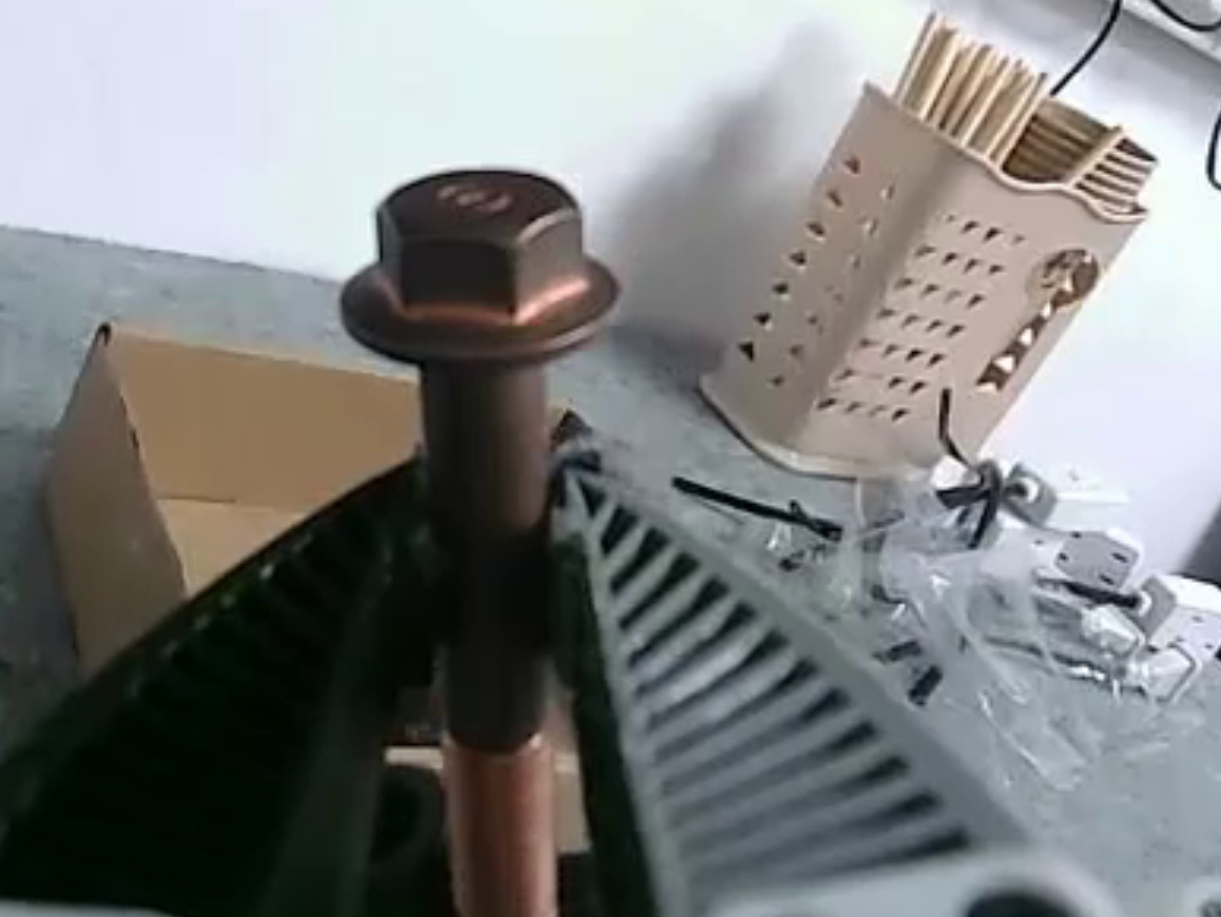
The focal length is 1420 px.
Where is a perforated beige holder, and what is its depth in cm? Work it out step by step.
Pixel: (928, 276)
Edge pixels: (827, 471), (994, 170)
Apparent size = sqrt((994 - 827)^2 + (471 - 170)^2) = 344 px
Real size: about 15.0 cm
Distance = focal length * real size / apparent size = 1420 * 15.0 / 344 = 61.9 cm
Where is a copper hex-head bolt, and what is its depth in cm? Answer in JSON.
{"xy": [485, 289], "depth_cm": 10.6}
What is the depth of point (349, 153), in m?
0.552
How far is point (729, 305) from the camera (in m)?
0.721
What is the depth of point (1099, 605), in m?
0.597
